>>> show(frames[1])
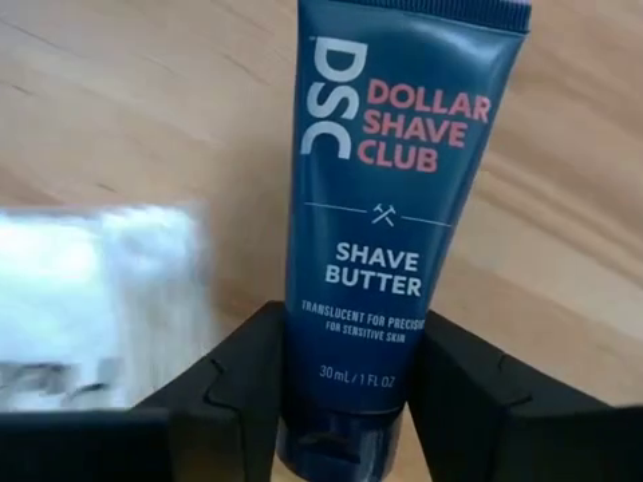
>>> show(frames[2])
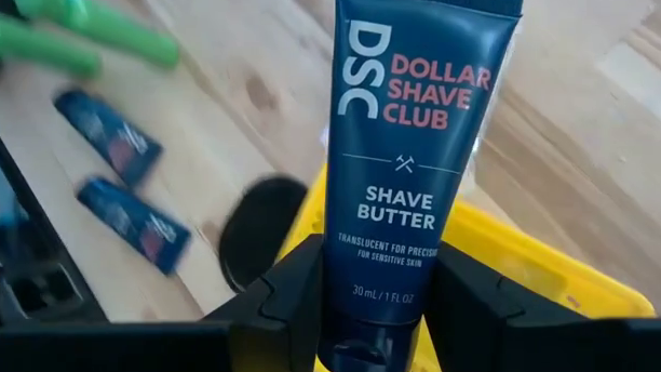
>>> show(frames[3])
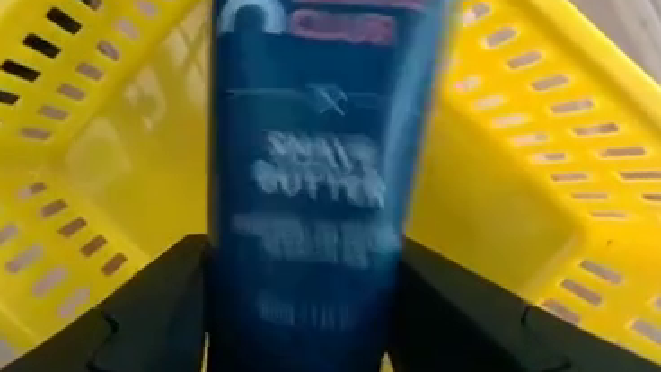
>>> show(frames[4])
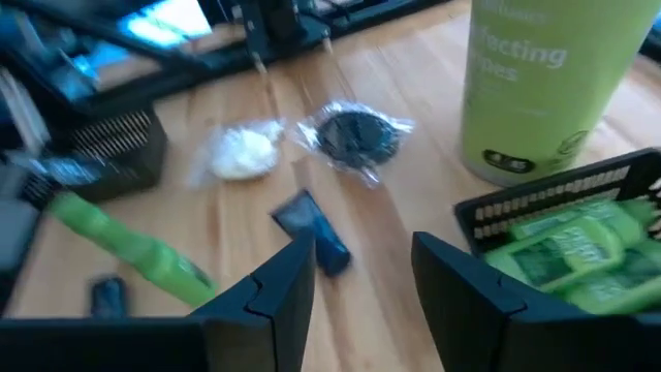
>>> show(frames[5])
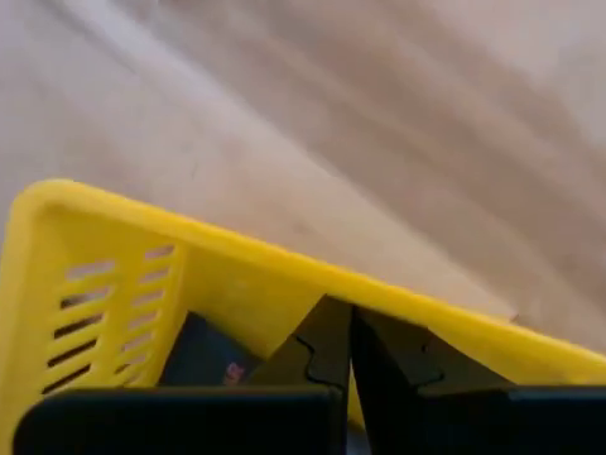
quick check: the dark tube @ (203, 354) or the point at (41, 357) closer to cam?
point at (41, 357)

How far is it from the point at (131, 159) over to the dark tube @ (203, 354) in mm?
65

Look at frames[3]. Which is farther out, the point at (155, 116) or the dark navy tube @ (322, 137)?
point at (155, 116)

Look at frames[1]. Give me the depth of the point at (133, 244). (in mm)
112

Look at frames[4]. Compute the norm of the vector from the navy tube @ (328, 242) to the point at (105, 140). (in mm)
359

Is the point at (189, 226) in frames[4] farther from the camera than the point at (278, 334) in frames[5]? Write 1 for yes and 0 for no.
1

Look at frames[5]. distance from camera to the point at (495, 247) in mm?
121

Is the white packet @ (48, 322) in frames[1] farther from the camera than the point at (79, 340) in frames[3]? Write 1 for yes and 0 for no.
1

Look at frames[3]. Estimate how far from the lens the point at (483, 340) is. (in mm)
71

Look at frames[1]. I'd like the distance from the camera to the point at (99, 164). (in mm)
123

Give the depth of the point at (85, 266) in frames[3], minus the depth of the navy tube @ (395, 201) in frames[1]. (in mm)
57

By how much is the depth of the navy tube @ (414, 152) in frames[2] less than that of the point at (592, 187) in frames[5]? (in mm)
41

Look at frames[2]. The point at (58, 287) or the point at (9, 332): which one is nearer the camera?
point at (9, 332)

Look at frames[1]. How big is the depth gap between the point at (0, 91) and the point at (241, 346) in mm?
43

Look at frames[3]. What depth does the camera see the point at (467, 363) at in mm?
76

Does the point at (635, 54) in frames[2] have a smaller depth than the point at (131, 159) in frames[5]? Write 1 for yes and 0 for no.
0

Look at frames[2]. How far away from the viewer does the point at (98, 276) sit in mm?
328

